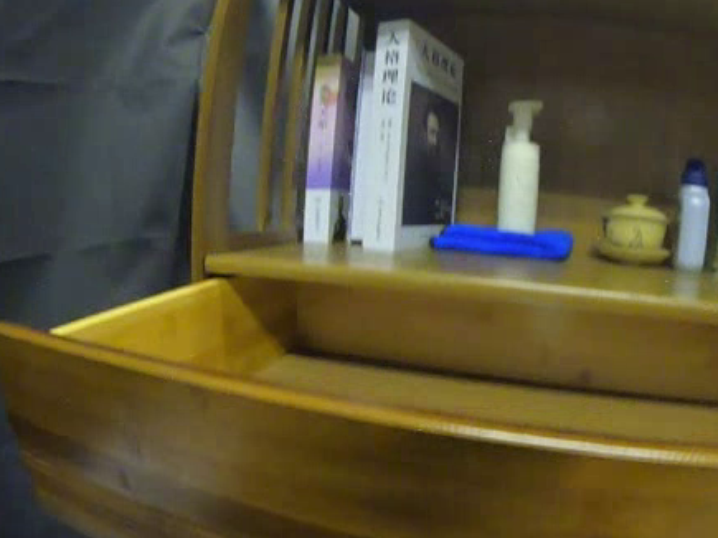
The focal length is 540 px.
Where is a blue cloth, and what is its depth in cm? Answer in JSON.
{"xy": [504, 241], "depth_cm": 52.9}
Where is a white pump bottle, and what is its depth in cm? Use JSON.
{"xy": [519, 169], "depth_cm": 55.5}
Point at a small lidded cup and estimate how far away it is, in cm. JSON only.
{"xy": [636, 226], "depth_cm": 51.9}
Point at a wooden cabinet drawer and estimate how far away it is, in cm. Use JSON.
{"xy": [500, 499], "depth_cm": 17.2}
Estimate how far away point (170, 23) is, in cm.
85.1
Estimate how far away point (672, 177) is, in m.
0.608
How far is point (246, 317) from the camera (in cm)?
44.2
